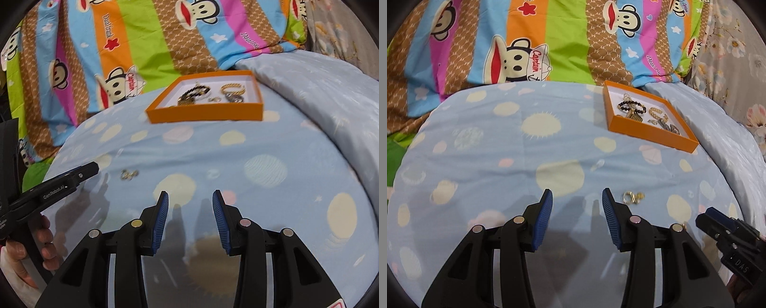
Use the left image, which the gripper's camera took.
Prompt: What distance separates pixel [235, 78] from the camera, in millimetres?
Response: Maybe 341 mm.

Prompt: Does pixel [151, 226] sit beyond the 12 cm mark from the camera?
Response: no

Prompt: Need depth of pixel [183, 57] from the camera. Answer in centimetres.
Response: It's 44.8 cm away.

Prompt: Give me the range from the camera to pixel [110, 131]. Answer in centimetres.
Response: Roughly 31.0 cm from the viewpoint.

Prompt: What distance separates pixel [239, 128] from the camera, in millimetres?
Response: It's 208 mm away.

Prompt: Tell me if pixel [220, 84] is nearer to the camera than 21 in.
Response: yes

